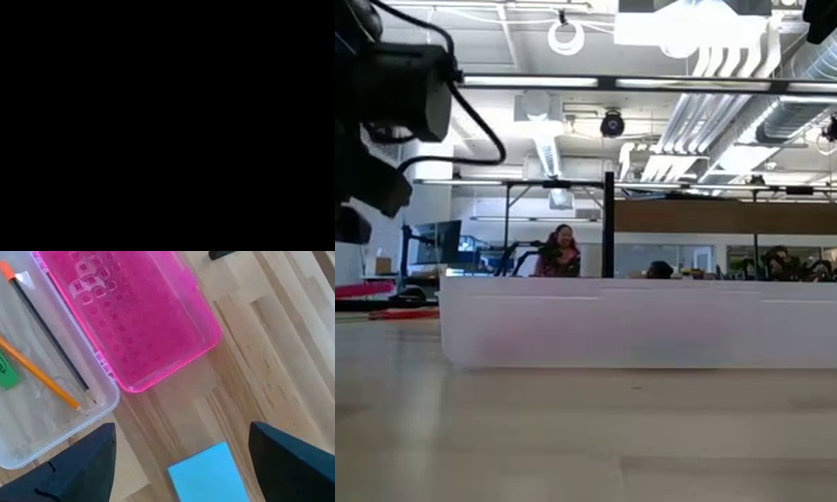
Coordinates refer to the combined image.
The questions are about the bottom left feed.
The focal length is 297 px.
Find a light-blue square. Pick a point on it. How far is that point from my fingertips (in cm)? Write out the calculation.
Where the fingertips would meet: at (185, 435), depth: about 10.9 cm
Light-blue square: at (207, 486), depth: about 34.4 cm
Ahead = object depth - fingertip depth = 34.4 - 10.9 = 23.5 cm
Right of the fingertips: about 4.8 cm
Down from the fingertips: about 10.0 cm
Distance = sqrt(ahead^2 + right^2 + down^2) = sqrt(23.5^2 + 4.8^2 + 10.0^2) = 26.0 cm
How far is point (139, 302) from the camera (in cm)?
35.6
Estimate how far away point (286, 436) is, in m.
0.090
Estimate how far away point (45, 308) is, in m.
0.329
